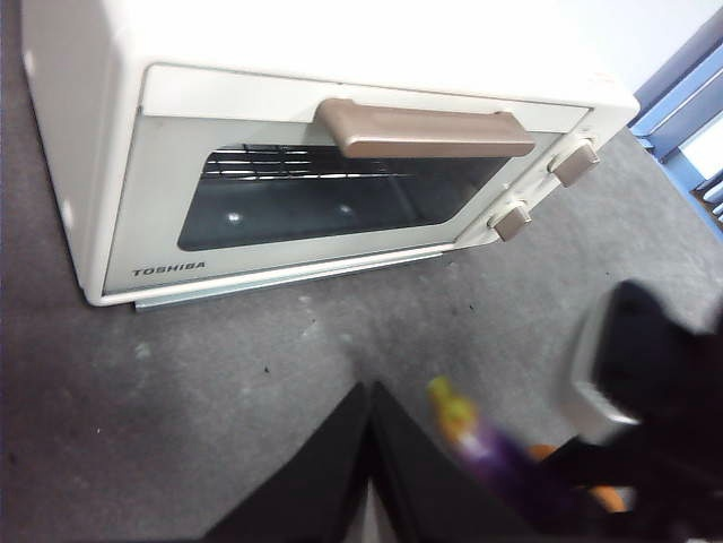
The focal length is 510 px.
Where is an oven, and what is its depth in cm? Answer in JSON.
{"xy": [113, 136], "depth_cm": 20.5}
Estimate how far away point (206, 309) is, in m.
0.360
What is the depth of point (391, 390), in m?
0.396
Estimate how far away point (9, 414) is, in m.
0.273
